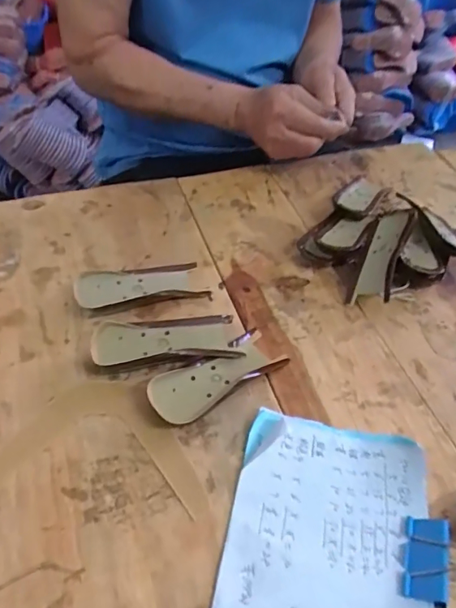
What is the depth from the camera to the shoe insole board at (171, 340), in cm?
40.8
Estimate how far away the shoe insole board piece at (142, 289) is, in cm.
45.2
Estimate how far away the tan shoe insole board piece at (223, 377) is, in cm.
39.5
